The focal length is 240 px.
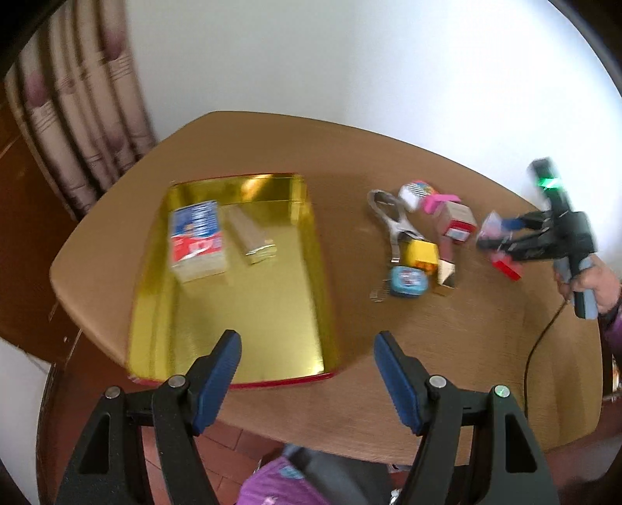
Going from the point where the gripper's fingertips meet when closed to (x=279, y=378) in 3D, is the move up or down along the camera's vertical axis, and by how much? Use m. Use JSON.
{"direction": "down", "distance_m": 0.064}

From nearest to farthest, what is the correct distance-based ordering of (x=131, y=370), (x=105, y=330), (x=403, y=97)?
(x=131, y=370) → (x=105, y=330) → (x=403, y=97)

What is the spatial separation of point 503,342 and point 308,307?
257 millimetres

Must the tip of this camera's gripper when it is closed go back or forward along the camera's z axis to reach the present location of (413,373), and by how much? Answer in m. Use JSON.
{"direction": "back", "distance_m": 0.055}

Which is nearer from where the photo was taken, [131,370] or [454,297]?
[131,370]

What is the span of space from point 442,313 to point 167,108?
883 mm

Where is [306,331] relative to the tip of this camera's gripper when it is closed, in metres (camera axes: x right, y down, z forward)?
(0.001, 0.027, 0.086)

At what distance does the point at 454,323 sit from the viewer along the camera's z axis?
0.744ft

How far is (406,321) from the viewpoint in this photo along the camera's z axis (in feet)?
0.744

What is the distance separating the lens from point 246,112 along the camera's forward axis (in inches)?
18.24

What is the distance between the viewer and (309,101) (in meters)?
0.448

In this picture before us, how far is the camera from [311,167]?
345 millimetres

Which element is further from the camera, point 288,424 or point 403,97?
point 403,97

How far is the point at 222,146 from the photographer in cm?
37.6

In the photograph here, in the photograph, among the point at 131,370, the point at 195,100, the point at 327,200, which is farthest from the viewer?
the point at 195,100

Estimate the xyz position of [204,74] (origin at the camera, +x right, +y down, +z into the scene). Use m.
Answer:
(-0.268, -0.509, 0.427)

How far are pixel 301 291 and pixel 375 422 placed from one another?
0.486 ft

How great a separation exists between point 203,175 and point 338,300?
0.282 metres

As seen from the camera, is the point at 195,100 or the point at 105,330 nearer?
the point at 105,330

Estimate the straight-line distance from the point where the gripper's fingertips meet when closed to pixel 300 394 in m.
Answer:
0.096

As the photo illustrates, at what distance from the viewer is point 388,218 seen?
27.4 cm

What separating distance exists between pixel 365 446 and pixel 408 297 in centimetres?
16.0

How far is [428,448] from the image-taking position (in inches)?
1.69

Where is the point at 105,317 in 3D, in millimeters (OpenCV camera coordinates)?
(-242, 62, 205)

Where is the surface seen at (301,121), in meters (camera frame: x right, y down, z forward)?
(-0.009, -0.308, 0.435)

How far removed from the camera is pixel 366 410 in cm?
18.0

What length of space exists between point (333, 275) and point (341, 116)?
408mm
